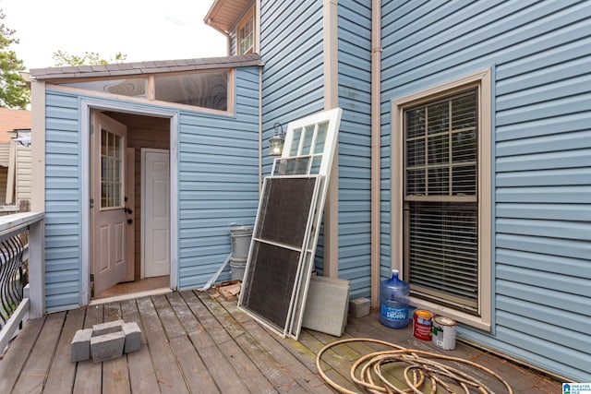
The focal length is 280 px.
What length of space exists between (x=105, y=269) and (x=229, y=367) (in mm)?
2417

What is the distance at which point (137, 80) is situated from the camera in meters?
3.21

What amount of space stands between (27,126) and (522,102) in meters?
13.7

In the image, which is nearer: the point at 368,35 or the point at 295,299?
the point at 295,299

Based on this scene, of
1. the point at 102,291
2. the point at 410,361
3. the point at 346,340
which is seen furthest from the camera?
the point at 102,291

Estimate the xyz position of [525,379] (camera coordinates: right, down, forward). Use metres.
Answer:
(1.47, 1.16, 1.81)

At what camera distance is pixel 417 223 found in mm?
2756

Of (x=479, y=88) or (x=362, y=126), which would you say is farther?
(x=362, y=126)

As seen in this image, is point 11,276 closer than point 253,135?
Yes

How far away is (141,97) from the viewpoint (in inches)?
127

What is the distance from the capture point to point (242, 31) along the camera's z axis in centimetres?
541

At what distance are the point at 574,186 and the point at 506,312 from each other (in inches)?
37.9

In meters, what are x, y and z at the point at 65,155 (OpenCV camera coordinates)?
(-2.30, -0.42, 2.84)

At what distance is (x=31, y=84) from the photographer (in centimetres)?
272

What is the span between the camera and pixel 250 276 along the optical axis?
284cm

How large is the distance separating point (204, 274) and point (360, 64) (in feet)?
10.1

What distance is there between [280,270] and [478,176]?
5.87 feet

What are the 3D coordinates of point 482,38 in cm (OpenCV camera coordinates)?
(144, -122, 218)

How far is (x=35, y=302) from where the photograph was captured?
103 inches

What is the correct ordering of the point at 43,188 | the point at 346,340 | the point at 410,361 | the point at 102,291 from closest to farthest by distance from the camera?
the point at 410,361 → the point at 346,340 → the point at 43,188 → the point at 102,291

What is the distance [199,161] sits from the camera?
3514mm

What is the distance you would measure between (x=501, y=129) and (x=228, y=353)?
8.43ft

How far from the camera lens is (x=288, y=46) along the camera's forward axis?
3.45m
